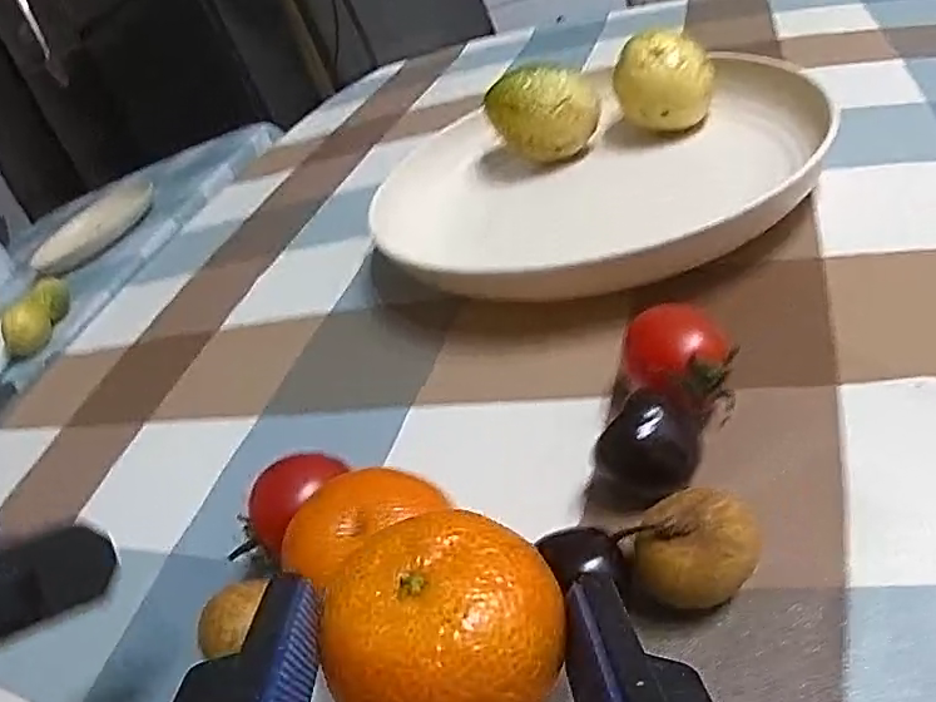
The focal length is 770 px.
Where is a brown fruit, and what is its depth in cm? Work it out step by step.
Location: (699, 548)
Endpoints: (667, 606), (724, 493)
Size in pixels = sqrt((724 - 667)^2 + (606 - 493)^2) = 127 px
Actual size: about 2.5 cm
Depth = focal length * actual size / size in pixels = 770 * 2.5 / 127 = 15.2 cm
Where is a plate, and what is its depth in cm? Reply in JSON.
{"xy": [476, 220], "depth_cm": 32.9}
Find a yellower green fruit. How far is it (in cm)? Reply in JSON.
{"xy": [539, 107], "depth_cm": 31.6}
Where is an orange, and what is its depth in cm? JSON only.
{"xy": [441, 621], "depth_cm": 11.0}
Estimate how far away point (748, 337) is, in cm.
21.3
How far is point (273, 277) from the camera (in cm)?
37.4
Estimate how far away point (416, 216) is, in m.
0.334
